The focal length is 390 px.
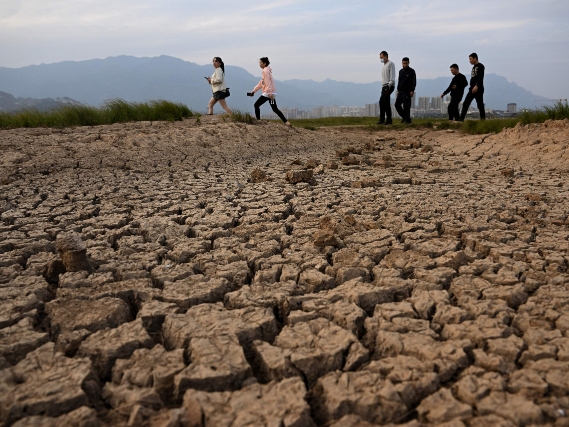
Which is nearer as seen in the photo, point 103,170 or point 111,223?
point 111,223

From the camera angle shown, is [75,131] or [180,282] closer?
[180,282]

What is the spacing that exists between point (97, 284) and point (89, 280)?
0.06 m

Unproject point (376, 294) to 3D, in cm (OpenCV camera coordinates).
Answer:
(49, 43, 203)

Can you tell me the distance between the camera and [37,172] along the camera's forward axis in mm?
4556

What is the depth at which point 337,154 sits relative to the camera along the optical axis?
6466mm

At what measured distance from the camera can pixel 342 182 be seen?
14.5ft

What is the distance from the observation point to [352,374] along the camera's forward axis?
1.50m

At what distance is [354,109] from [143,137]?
2654 centimetres

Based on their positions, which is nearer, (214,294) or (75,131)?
(214,294)

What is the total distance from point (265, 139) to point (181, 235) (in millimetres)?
4438

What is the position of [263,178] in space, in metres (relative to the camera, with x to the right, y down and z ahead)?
(-0.24, -0.41, 4.52)

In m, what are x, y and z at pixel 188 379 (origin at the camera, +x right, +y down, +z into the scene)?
(-0.36, 0.62, 1.45)

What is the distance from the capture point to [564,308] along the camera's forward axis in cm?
184

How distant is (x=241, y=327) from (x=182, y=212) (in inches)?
71.9

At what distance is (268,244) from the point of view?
8.81 feet

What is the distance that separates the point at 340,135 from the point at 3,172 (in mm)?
6444

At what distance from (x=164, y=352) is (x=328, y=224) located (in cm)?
162

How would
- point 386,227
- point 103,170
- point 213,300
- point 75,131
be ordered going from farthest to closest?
point 75,131 → point 103,170 → point 386,227 → point 213,300

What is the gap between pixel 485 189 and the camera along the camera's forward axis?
4.06m

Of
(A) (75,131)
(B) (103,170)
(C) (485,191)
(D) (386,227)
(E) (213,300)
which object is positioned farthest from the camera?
(A) (75,131)

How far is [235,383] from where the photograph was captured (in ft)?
4.87

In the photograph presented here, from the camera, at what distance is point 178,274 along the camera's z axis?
2277mm
